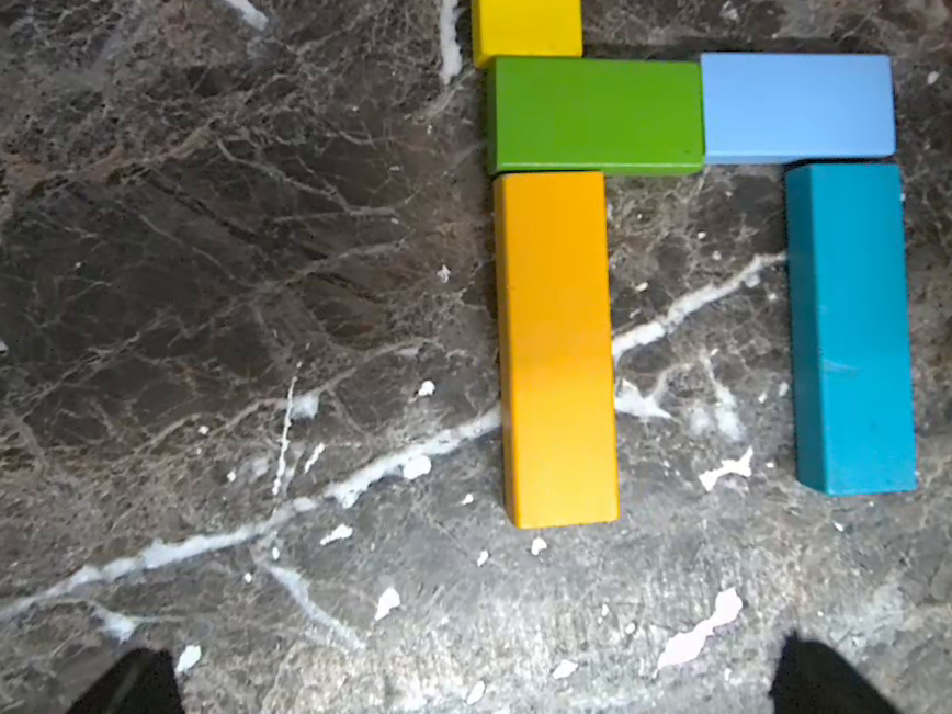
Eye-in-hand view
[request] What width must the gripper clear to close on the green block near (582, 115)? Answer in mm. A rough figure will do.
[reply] The green block near (582, 115): about 29 mm.
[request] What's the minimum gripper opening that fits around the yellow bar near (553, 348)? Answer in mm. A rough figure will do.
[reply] I'd estimate 30 mm.
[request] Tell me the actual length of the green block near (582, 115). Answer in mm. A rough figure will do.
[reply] Looks like 61 mm.
